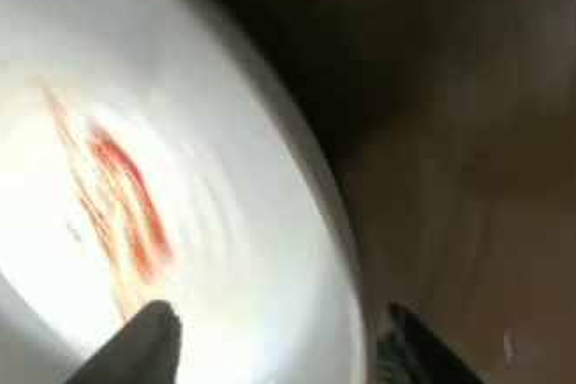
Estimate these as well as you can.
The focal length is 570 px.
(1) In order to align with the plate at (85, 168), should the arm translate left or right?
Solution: left
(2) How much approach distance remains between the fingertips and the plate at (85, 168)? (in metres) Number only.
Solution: 0.070
